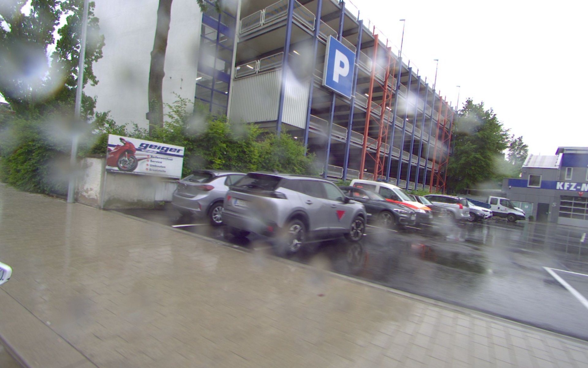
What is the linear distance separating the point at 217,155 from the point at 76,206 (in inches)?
184

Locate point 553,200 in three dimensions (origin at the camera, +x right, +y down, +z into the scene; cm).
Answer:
(2988, 93, 3495)

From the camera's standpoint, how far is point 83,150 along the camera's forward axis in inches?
391

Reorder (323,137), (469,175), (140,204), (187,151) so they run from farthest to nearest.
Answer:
1. (469,175)
2. (323,137)
3. (187,151)
4. (140,204)

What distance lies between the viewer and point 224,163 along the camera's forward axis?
1180 cm

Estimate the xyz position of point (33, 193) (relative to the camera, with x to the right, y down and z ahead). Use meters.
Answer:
(-8.42, 0.06, 9.72)

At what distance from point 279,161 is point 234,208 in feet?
26.5

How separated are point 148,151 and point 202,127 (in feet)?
7.75

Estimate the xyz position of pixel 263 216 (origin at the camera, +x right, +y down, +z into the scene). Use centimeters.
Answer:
(-59, 43, 561)

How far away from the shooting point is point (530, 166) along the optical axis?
3669cm

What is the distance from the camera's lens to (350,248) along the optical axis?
7299 mm

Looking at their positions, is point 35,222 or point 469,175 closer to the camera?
point 35,222

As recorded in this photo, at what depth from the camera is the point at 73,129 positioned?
8.68 metres

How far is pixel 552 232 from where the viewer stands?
3486 centimetres

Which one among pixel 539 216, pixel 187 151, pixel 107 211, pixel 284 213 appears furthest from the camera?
pixel 539 216

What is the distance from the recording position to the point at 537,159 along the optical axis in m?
38.2

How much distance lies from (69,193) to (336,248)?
7862 mm

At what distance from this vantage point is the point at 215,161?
11.3 meters

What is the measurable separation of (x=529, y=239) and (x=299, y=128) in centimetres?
3361

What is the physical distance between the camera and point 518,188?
3731 centimetres

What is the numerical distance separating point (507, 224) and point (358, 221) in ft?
96.4

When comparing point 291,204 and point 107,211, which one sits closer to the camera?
point 291,204

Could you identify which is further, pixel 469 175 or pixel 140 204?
pixel 469 175
